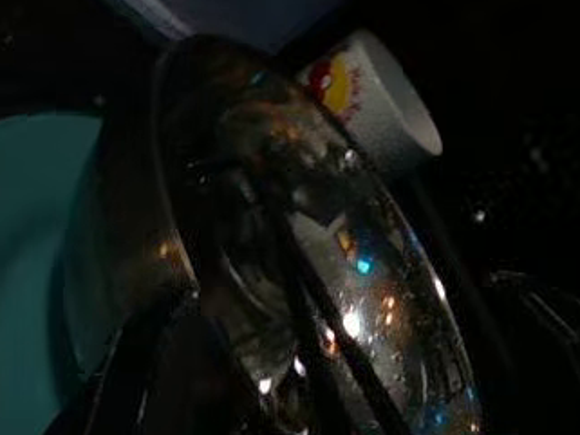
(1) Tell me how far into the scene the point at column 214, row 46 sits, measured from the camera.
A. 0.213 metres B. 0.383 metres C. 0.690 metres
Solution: A
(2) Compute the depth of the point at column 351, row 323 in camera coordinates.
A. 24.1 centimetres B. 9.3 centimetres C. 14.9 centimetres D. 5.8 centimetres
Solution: A
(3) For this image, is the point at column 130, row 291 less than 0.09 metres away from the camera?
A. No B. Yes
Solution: A
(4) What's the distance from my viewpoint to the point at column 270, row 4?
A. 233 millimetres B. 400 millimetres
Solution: B
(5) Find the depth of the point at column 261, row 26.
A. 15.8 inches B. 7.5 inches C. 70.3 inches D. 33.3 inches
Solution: A
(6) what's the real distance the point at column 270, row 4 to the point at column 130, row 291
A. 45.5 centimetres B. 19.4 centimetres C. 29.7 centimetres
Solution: C
